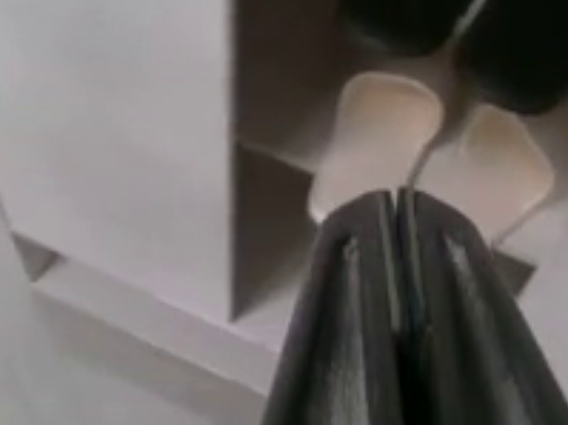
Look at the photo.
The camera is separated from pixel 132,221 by 0.904 meters.
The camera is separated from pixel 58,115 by 0.797 meters.
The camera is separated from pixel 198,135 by 0.729 meters.
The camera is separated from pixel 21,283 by 1.198 meters.
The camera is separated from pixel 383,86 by 0.822 meters.
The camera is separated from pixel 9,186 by 0.958 meters.
